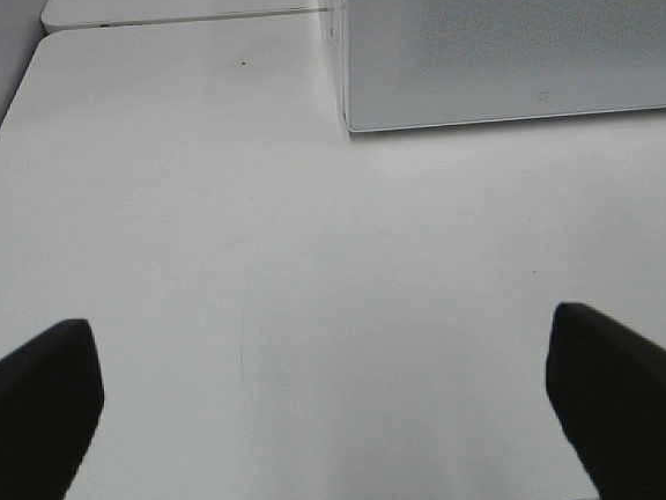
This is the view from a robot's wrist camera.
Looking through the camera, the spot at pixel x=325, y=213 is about 48 centimetres away.
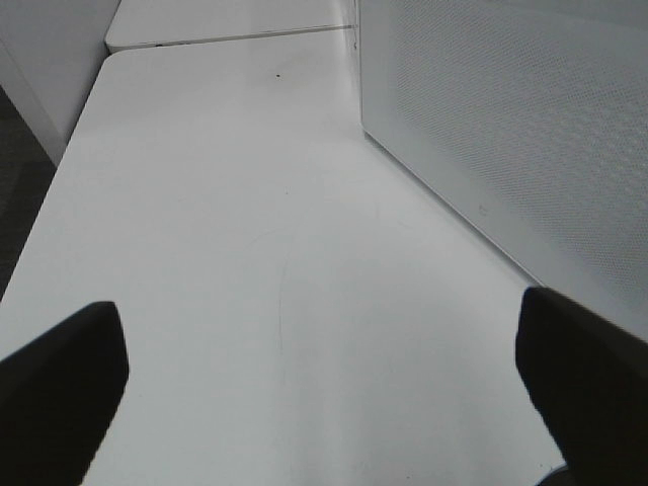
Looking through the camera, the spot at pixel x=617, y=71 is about 26 centimetres away.
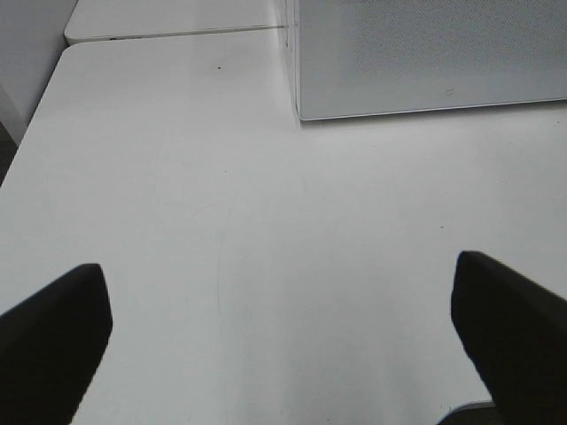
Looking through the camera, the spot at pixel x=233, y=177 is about 49 centimetres away.
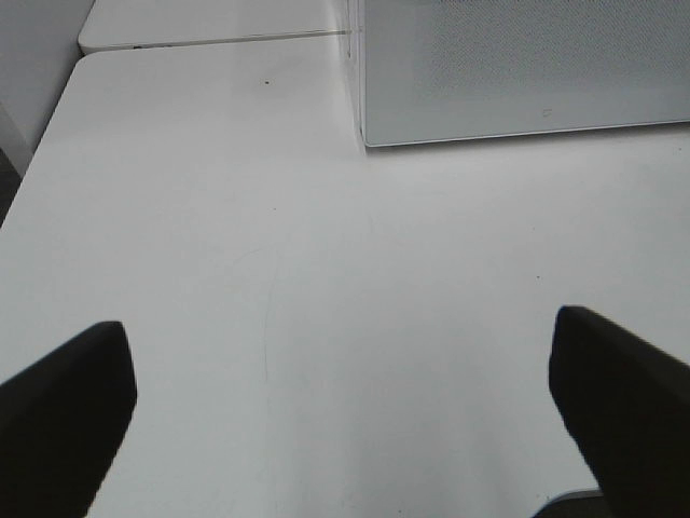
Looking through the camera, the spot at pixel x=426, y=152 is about 54 centimetres away.
